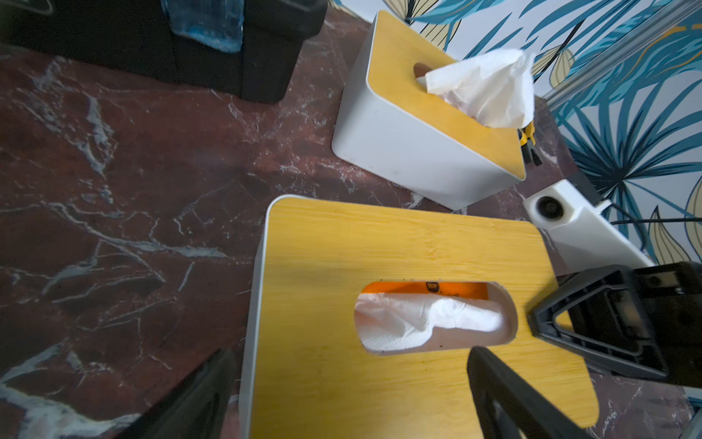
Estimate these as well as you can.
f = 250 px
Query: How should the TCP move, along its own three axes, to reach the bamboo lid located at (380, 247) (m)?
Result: The fingertips need to go 0.018 m right, 0.006 m up and 0.064 m forward.
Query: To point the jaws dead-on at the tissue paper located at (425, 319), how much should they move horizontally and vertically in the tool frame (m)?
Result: Aligning the claw with the tissue paper located at (425, 319) in the gripper frame takes 0.044 m right and 0.027 m down.
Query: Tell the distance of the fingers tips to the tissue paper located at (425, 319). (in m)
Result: About 0.067 m.
